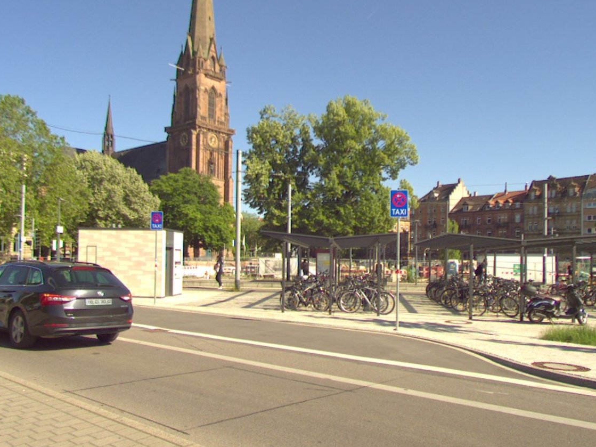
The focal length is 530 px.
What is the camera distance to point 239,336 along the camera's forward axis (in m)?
11.3

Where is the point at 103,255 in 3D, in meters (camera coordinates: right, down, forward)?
(-8.19, 1.32, 22.25)

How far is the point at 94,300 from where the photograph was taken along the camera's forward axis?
900 cm

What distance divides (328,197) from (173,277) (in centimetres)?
3676

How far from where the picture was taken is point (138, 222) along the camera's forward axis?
256ft

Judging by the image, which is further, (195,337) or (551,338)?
(551,338)

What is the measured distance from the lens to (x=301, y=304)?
1731cm

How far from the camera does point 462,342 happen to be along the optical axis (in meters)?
10.5

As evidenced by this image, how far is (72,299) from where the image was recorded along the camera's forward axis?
8.65 metres

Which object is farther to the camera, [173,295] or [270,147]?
[270,147]

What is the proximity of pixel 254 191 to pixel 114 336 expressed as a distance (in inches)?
2084

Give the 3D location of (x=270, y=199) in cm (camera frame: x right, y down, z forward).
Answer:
(-319, -265, 6068)

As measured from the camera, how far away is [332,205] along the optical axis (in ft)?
202

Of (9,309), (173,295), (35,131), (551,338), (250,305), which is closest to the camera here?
(9,309)

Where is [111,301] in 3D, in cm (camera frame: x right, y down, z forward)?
(-316, 129, 895)

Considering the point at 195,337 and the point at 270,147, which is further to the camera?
the point at 270,147

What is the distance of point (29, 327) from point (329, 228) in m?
52.1

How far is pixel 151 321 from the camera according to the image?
556 inches

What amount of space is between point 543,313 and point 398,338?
634 centimetres

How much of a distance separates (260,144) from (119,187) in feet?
70.8

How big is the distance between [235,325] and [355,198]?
56052 millimetres

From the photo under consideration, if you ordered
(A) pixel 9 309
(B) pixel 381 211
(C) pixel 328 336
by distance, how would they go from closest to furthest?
(A) pixel 9 309 → (C) pixel 328 336 → (B) pixel 381 211

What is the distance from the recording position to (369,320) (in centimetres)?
1517
